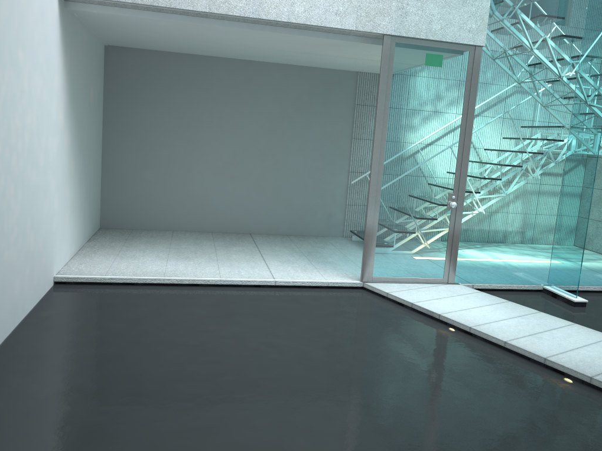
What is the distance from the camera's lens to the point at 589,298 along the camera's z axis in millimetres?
4739

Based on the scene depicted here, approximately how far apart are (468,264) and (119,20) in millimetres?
3610

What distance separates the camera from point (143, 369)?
2717 mm

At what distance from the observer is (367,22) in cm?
407

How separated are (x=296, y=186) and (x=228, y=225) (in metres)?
0.94

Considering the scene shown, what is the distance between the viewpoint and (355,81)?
6161mm

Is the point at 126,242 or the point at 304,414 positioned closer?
the point at 304,414

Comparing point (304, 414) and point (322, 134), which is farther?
point (322, 134)

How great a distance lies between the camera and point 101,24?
440cm

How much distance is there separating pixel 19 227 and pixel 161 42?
2.71 m

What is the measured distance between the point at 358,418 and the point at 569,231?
3138 mm

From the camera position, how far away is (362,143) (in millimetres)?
6305

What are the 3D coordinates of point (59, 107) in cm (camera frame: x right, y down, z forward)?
(-178, -87, 384)

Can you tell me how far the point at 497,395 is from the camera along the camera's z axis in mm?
2742

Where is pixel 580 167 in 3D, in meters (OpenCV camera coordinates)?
(2.40, -0.49, 4.48)

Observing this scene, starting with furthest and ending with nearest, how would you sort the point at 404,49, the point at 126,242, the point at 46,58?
the point at 126,242 → the point at 404,49 → the point at 46,58

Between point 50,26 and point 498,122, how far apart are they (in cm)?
356

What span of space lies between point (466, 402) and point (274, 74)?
438cm

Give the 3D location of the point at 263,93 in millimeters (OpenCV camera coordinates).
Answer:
(-435, -1520, 5974)

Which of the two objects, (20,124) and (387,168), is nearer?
(20,124)

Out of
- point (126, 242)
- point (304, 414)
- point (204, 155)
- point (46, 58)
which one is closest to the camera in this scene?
point (304, 414)

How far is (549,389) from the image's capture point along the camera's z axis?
2858 millimetres

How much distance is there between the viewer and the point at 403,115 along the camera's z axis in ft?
14.1
